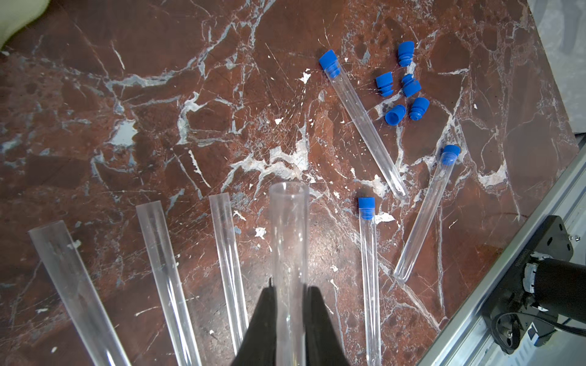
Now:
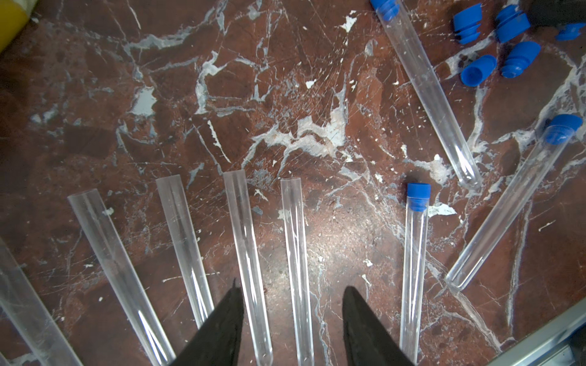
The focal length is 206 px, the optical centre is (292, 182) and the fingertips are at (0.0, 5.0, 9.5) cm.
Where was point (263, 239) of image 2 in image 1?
[242, 257]
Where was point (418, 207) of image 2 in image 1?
[367, 215]
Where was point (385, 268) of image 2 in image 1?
[348, 271]
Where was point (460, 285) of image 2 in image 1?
[404, 278]
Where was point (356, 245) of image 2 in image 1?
[323, 254]
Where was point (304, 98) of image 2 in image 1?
[274, 132]
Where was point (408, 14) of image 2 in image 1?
[346, 74]
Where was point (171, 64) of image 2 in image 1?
[154, 100]
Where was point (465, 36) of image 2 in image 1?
[385, 91]
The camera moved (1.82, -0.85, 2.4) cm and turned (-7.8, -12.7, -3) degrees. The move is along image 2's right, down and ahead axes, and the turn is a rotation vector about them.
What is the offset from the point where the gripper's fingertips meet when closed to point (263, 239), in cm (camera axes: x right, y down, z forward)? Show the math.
In image 1: (242, 257)
Lens distortion: small
With the camera's turn undone = (242, 257) rotated by (7.8, 12.7, 3) degrees = (287, 223)
Parallax in x = 287 - 263 = 24 px
Pixels from centre = 287 - 292 = -5 px
Depth = (focal length * move right - pixels from centre * move ahead) / parallax = (206 * 1.82 - (-5) * 2.4) / 24 = (374.92 - (-12)) / 24 = 386.92 / 24 = 16.1 cm
Right of the camera: about -2.2 cm
Down from the camera: about 4.2 cm
From the fingertips = (right, down, depth) - fingertips = (-2.2, 4.2, 16.1) - (0.0, 5.0, 9.5) = (-2.2, -0.8, 6.6) cm
Between the fingers? no
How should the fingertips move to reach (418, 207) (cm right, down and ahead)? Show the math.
In image 1: (367, 215)
Lens distortion: small
With the camera's turn undone = (367, 215) rotated by (7.8, 12.7, 3) degrees = (421, 194)
Parallax in y = 194 - 207 = -13 px
Pixels from centre = 194 - 182 = 12 px
Depth = (focal length * move down - pixels from centre * move ahead) / parallax = (206 * (-0.85) - 12 * 2.4) / (-13) = (-175.1 - 28.8) / (-13) = -203.9 / (-13) = 15.7 cm
Right of the camera = (x - centre x) * depth / focal length = (418 - 292) * 15.7 / 206 = 9.6 cm
Down from the camera = (y - centre y) * depth / focal length = (207 - 182) * 15.7 / 206 = 1.9 cm
From the fingertips = (right, down, depth) - fingertips = (9.6, 1.9, 15.7) - (0.0, 5.0, 9.5) = (9.6, -3.1, 6.2) cm
Between the fingers? no
